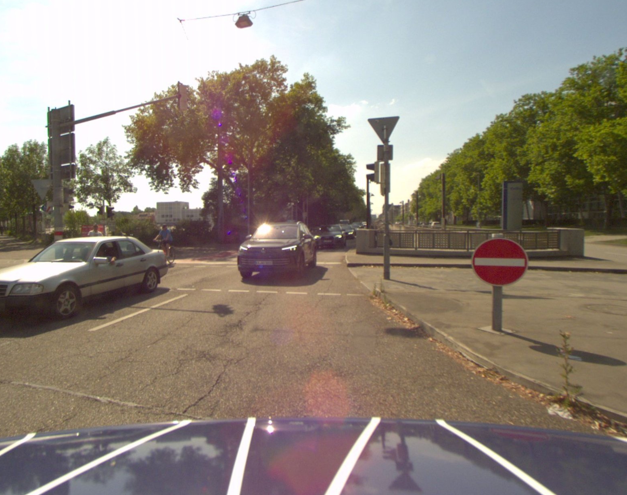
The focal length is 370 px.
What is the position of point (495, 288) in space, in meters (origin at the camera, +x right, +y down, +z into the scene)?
(2.12, 0.48, 4.92)

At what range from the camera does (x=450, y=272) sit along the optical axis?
12.6 meters

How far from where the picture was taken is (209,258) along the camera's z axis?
19.4 m

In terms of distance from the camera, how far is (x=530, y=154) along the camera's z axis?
4620 centimetres

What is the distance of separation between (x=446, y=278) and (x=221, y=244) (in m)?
21.3

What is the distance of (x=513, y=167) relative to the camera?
168 ft

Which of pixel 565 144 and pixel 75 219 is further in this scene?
pixel 565 144

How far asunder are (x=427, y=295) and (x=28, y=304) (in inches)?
314

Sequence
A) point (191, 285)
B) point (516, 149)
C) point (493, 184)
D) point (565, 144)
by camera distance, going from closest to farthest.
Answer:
point (191, 285) < point (565, 144) < point (516, 149) < point (493, 184)

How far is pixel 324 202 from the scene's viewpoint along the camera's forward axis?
70000 millimetres

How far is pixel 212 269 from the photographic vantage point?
1392 centimetres

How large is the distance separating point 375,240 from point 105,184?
19846 millimetres

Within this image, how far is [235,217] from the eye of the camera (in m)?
33.1

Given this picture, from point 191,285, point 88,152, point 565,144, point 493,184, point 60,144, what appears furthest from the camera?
point 493,184

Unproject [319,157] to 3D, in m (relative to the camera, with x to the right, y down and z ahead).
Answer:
(0.20, -10.75, 43.85)

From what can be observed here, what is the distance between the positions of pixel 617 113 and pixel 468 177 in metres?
30.1

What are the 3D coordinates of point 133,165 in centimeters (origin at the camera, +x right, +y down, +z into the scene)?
(-1500, -679, 2804)

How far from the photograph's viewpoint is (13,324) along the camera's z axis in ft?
19.4

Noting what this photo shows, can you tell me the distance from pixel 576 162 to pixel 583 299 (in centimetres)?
3540

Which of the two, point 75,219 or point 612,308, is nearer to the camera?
point 612,308

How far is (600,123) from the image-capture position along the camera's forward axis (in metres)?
36.1

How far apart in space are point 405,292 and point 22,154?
35.9m

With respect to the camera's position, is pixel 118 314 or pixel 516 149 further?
pixel 516 149
